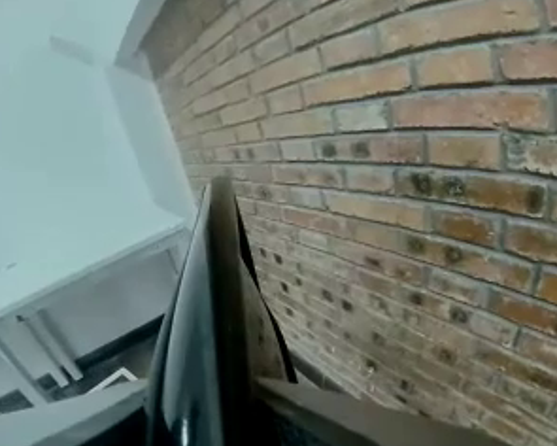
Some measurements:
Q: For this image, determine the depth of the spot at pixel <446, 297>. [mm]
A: The camera is 494 millimetres from the spot at pixel <446, 297>.
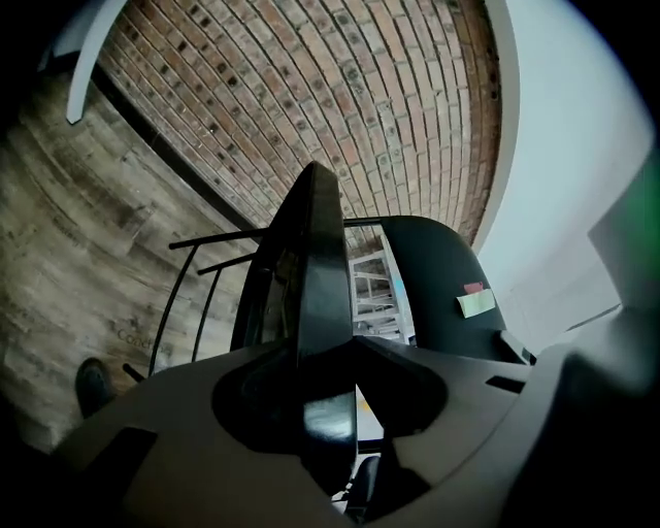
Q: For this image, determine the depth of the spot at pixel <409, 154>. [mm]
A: The camera is 519 millimetres from the spot at pixel <409, 154>.
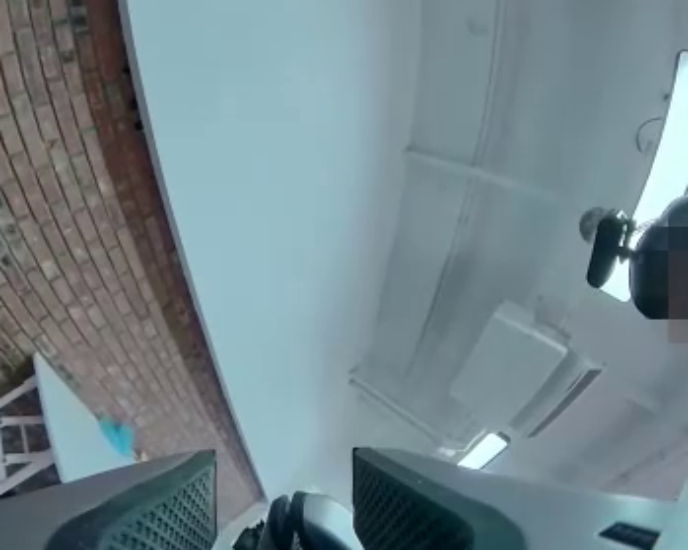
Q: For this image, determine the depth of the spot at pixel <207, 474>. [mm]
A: The camera is 85 millimetres from the spot at pixel <207, 474>.
